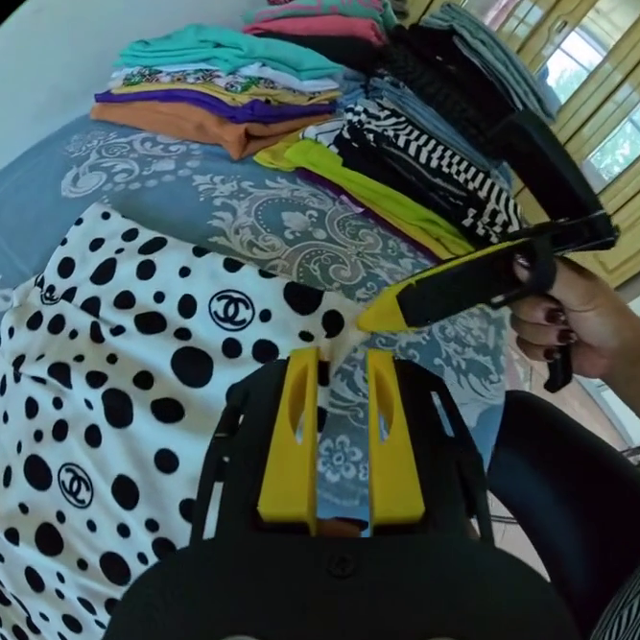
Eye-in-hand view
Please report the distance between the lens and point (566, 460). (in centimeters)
About 30.3 cm
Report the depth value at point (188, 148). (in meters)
About 0.520 m
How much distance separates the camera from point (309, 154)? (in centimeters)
About 51.1 cm
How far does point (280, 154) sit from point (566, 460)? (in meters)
About 0.825 m
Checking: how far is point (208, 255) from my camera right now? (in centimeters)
About 36.2 cm
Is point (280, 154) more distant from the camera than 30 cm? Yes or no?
Yes
